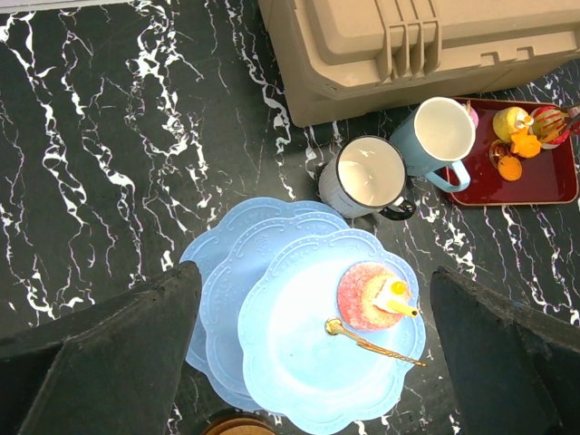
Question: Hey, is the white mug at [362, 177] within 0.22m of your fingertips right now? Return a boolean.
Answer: false

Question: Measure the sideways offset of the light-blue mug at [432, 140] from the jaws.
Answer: right: 13.8cm

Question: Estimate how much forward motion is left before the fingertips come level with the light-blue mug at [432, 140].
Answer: 29.5cm

